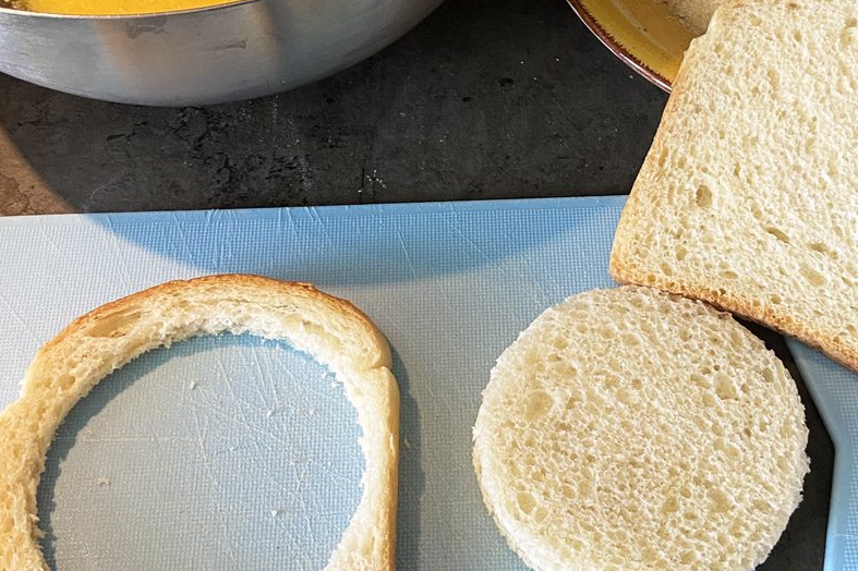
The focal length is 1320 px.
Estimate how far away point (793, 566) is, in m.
0.354
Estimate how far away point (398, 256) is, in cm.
38.6
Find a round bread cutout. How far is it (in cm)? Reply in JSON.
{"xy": [639, 448], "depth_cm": 34.3}
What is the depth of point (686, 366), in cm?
35.3
